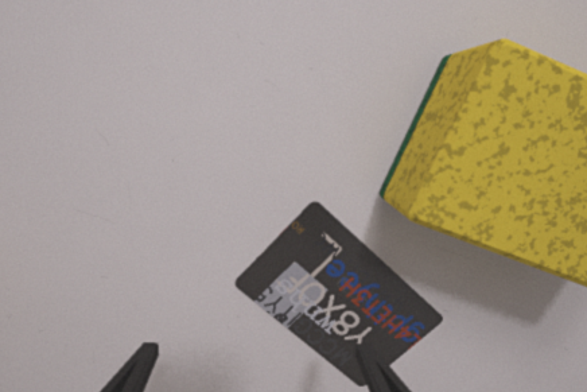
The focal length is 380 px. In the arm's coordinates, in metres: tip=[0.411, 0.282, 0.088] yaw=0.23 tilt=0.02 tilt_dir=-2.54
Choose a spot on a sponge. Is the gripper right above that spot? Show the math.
Sponge: at (512, 160)
Where the gripper would land: (260, 285)
Gap right in the picture ≈ 0.078 m
Gap up in the picture ≈ 0.063 m
Picture right, in the arm's axes = (cos(yaw), sin(yaw)) = (cos(0.23), sin(0.23)) = (0.974, 0.228)
Picture up, in the arm's axes = (-sin(yaw), cos(yaw)) = (-0.228, 0.974)
Move = gap right * picture right + gap up * picture up = 0.078 * (0.974, 0.228) + 0.063 * (-0.228, 0.974) = (0.062, 0.079) m
Goal = tip + move = (0.411, 0.282) + (0.062, 0.079) = (0.473, 0.361) m
Distance to move = sqrt(0.062^2 + 0.079^2) = 0.100 m
Lined up (within 0.02 m)? 0.100 >= 0.02, so no
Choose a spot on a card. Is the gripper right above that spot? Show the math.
Card: at (335, 292)
Where the gripper would land: (260, 285)
Gap right in the picture ≈ 0.034 m
Gap up in the picture ≈ -0.003 m
Picture right, in the arm's axes = (cos(yaw), sin(yaw)) = (cos(0.23), sin(0.23)) = (0.974, 0.228)
Picture up, in the arm's axes = (-sin(yaw), cos(yaw)) = (-0.228, 0.974)
Move = gap right * picture right + gap up * picture up = 0.034 * (0.974, 0.228) + (-0.003) * (-0.228, 0.974) = (0.034, 0.005) m
Goal = tip + move = (0.411, 0.282) + (0.034, 0.005) = (0.445, 0.287) m
Distance to move = sqrt(0.034^2 + 0.005^2) = 0.034 m
Lined up (within 0.02 m)? 0.034 >= 0.02, so no
